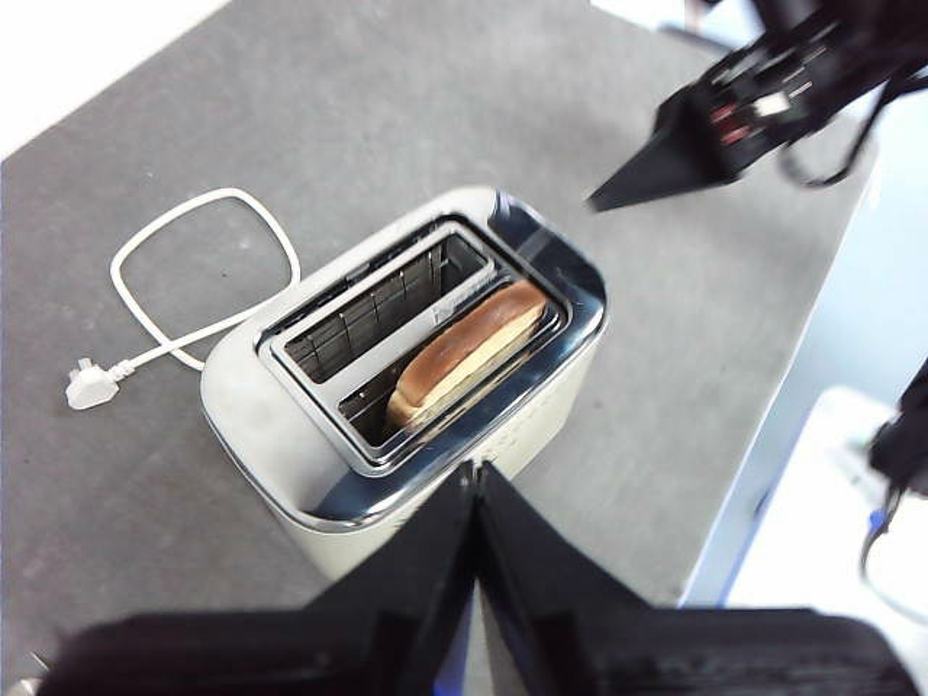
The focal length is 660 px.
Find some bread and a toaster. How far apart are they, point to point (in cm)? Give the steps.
Bread: at (498, 322), depth ≈ 35.6 cm
Toaster: at (297, 384), depth ≈ 38.2 cm
Offset across the image ≈ 12.0 cm
Depth offset = 38.2 - 35.6 = 2.6 cm
Distance = √(offset across the image² + depth offset²) = √(12.0² + 2.6²) = 12.3 cm
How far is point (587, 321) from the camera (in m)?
0.414
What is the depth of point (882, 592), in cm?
52.0
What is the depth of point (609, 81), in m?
0.809
